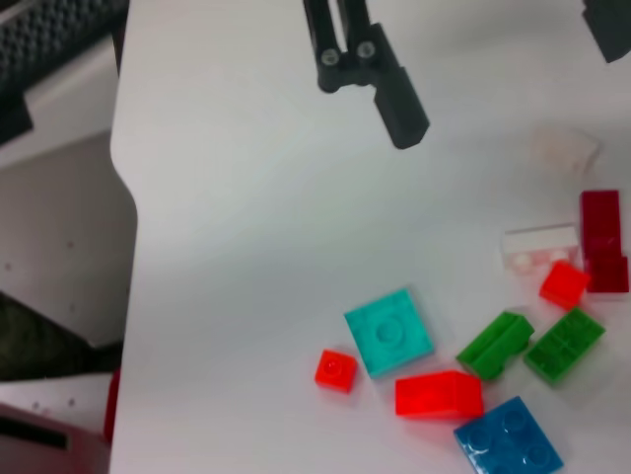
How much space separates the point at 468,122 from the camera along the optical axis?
32.0cm

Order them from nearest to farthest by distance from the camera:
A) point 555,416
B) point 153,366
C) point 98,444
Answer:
1. point 555,416
2. point 153,366
3. point 98,444

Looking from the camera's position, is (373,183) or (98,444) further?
(98,444)

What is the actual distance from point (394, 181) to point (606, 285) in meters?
0.112

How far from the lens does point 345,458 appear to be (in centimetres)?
25.5

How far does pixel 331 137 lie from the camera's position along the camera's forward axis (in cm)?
33.6

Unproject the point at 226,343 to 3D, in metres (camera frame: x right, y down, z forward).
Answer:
(-0.047, 0.050, 0.292)

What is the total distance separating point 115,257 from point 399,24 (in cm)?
61.3

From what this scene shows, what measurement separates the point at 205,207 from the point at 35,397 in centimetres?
68.4

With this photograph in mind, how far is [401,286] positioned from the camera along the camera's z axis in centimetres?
28.5

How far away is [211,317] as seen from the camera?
0.300 m

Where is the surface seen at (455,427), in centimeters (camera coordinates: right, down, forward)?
(5.6, 7.8, 25.1)

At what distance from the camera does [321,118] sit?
1.126 feet

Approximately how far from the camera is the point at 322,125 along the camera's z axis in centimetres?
34.1

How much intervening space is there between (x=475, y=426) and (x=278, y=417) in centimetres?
8.6

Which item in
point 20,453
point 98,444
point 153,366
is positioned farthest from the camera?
point 98,444

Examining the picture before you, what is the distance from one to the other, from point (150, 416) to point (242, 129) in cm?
16.7

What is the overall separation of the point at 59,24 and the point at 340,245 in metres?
0.584

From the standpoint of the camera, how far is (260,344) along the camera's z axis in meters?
0.288

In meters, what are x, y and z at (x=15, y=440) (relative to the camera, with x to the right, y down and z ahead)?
(-0.291, 0.190, 0.572)

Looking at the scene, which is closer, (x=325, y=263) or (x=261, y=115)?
(x=325, y=263)

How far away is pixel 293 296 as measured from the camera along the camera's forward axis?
29.5 cm

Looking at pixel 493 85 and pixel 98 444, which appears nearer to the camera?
pixel 493 85
